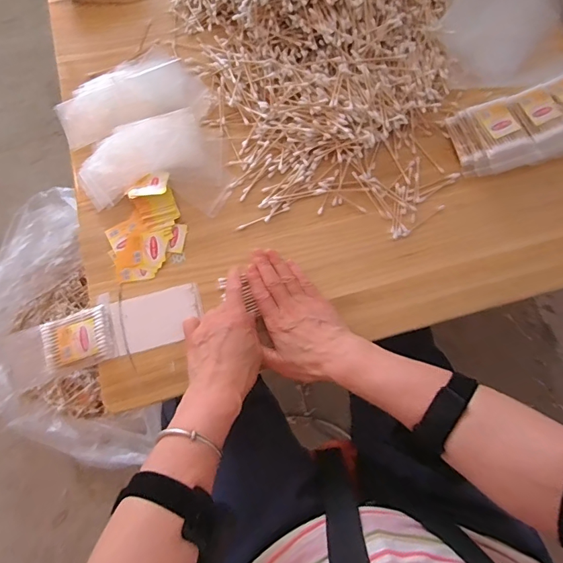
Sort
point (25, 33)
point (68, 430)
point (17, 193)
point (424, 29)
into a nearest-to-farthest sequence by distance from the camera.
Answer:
point (424, 29) → point (68, 430) → point (17, 193) → point (25, 33)

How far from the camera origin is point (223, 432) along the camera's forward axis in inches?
14.97

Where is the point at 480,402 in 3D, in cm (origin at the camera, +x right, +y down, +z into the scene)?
(15.8, 9.5, 36.7)

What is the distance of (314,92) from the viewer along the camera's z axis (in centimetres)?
51.5

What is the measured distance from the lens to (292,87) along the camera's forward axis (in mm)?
533

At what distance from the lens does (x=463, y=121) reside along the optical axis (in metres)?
0.53

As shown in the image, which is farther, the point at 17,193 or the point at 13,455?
the point at 17,193

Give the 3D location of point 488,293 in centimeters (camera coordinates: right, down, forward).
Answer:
(24.3, 1.1, 52.2)

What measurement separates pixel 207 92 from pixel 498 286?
447 millimetres

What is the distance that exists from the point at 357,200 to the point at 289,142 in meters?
0.12

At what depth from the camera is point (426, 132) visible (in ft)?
1.83

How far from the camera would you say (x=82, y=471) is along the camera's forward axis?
93.7 cm

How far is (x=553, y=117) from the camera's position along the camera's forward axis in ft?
1.68

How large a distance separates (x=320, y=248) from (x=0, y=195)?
1.00 m

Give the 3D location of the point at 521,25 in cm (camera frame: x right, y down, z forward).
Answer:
(33.4, -35.9, 57.4)

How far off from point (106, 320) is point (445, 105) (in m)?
0.52

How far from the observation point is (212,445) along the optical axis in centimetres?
36.7

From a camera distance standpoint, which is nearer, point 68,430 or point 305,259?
point 305,259

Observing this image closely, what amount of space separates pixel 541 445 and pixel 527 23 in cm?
55.2

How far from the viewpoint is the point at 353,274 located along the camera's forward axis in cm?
51.5

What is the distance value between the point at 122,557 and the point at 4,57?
4.975ft

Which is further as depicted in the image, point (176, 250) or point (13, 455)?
point (13, 455)

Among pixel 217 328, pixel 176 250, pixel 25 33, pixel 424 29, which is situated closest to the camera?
pixel 217 328
